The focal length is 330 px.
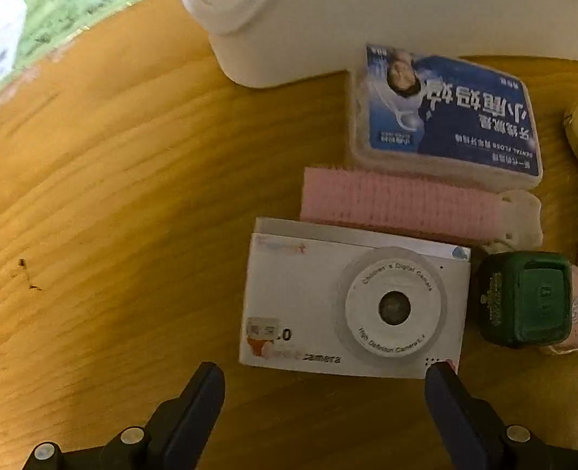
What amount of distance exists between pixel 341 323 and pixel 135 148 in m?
0.13

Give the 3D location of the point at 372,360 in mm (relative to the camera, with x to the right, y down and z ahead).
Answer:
(31, 46, 115)

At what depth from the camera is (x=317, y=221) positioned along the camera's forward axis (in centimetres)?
12.3

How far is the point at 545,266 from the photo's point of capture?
0.324ft

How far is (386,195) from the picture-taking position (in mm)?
120

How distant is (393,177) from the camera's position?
0.394 feet

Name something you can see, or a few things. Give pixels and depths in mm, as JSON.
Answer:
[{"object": "bin", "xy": [429, 21], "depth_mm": 116}]

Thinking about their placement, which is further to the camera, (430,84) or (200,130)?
(200,130)

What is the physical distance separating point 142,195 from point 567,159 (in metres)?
0.24

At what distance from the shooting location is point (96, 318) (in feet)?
0.45

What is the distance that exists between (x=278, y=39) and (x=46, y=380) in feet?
0.65

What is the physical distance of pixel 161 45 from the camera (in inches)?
6.31

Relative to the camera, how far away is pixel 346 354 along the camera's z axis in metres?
0.12

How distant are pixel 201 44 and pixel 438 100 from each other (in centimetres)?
12.7

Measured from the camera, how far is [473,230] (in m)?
0.12

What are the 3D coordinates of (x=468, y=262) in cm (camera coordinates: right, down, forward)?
(7.2, 1.0, 12.0)

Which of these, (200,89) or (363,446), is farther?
(200,89)
